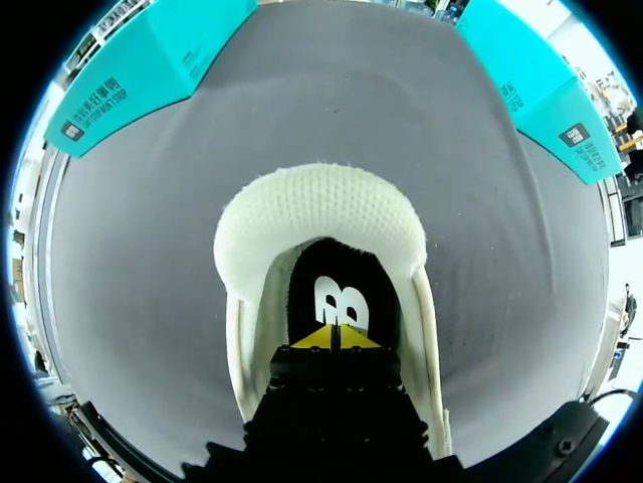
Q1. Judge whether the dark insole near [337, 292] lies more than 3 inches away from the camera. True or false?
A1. true

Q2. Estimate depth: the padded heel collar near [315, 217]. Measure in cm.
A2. 5.4

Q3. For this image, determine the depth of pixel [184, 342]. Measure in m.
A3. 0.130

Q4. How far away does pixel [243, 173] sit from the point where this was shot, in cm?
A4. 14.4

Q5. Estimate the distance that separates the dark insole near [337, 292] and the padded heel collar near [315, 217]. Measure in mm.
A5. 71

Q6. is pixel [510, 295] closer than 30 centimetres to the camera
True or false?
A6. true

